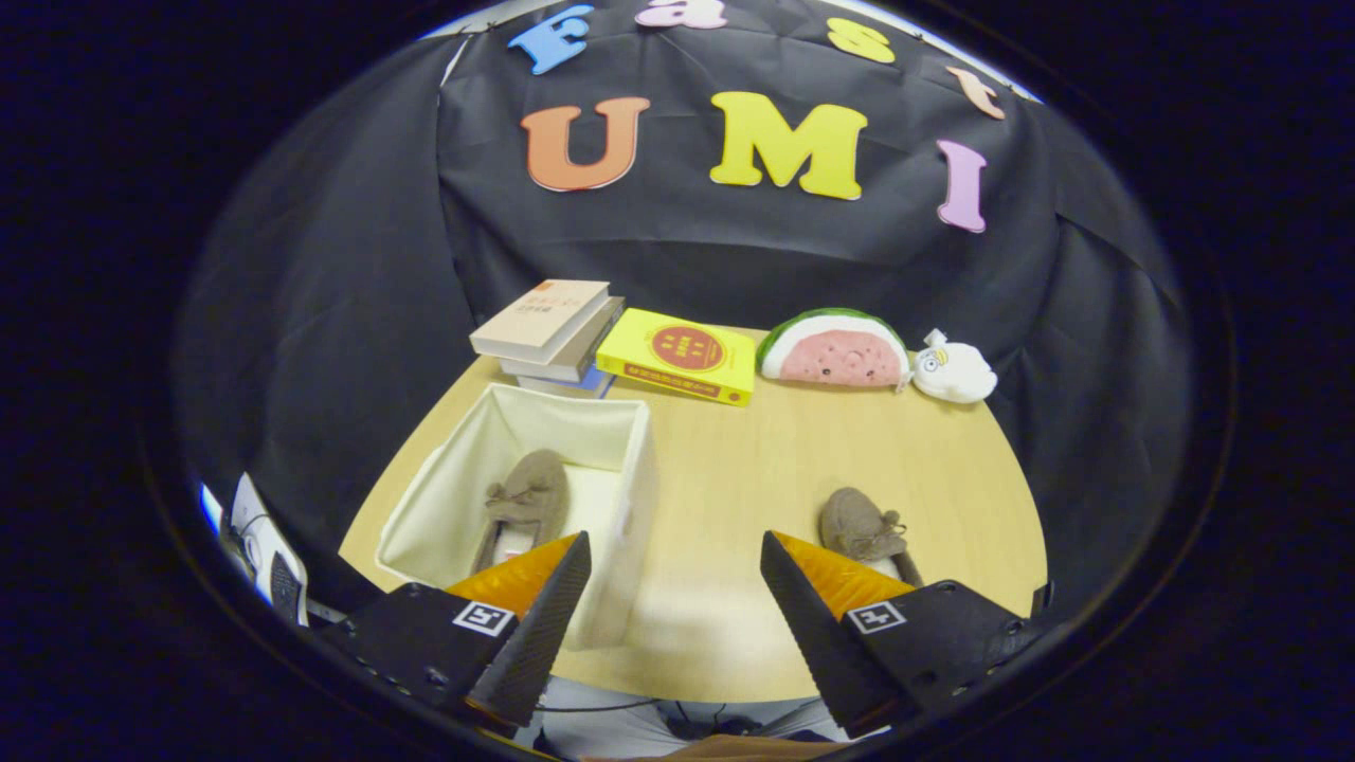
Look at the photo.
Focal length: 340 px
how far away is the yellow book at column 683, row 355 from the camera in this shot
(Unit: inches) 23.1 in, roughly.
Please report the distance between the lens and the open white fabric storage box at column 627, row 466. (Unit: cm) The camera is 27.1 cm from the open white fabric storage box at column 627, row 466.
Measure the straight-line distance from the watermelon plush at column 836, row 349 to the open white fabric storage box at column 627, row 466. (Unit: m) It comes to 0.455 m.
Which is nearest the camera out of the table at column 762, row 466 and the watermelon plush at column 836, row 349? It's the table.
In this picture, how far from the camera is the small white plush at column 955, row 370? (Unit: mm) Somewhere near 533 mm.
